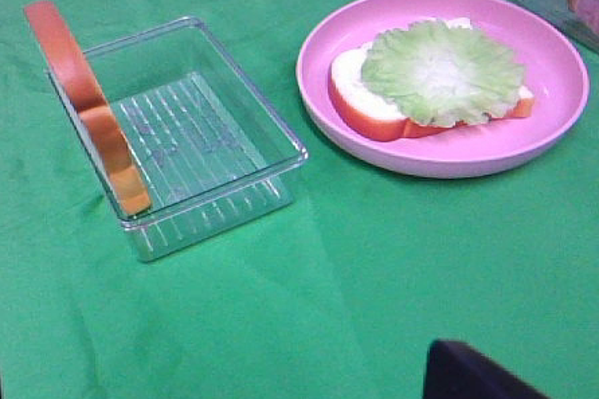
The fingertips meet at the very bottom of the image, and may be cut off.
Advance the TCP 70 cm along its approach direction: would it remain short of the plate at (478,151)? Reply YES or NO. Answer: NO
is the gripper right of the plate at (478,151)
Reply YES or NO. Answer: NO
